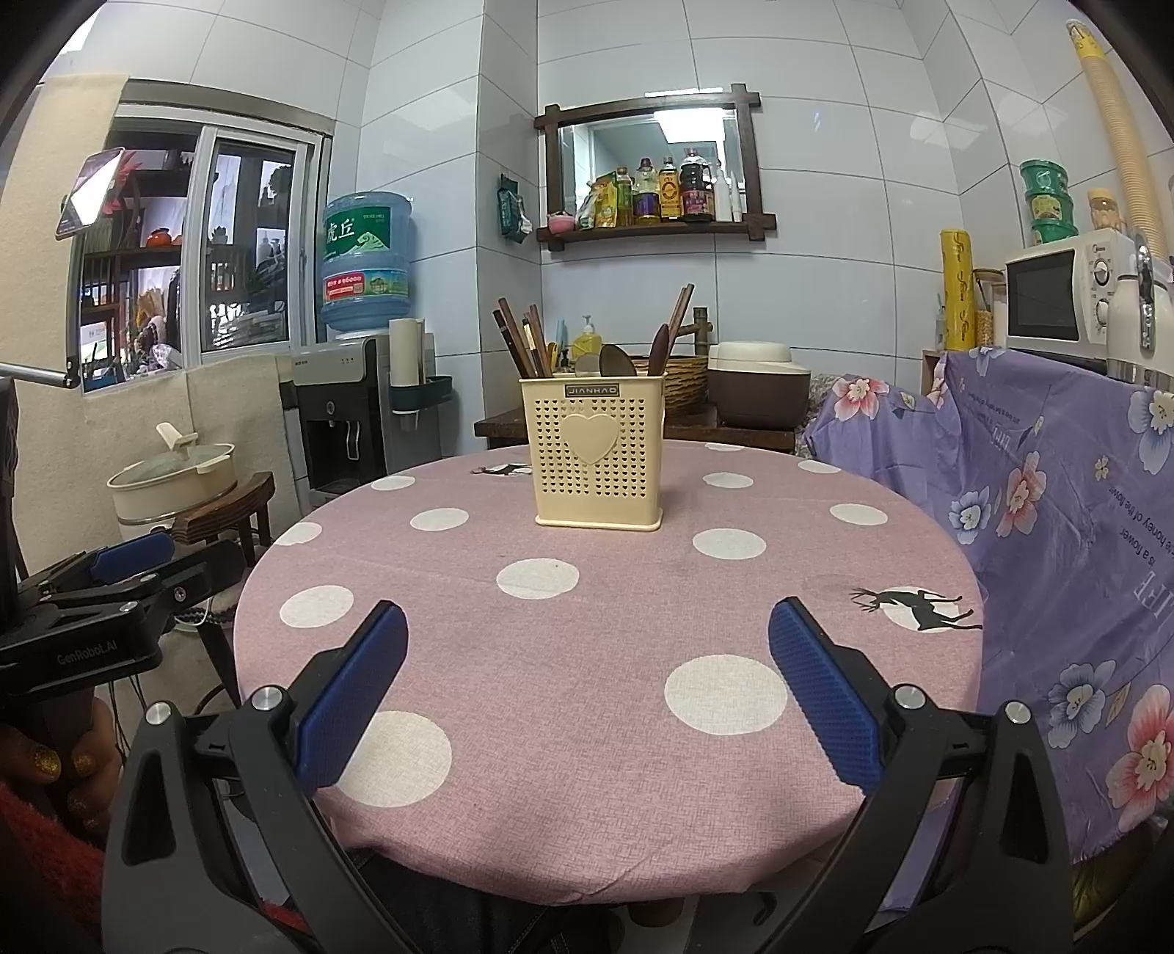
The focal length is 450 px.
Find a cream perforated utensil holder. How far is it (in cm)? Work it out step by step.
Position in the image: (596, 432)
Endpoints: (592, 378), (593, 527)
Apparent size = sqrt((593 - 592)**2 + (527 - 378)**2) = 149 px
Physical size ~ 15.2 cm
Depth = focal length * physical size / apparent size = 450 * 15.2 / 149 = 45.9 cm
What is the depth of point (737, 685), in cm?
23.0
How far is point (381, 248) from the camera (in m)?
0.980
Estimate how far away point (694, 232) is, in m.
1.222
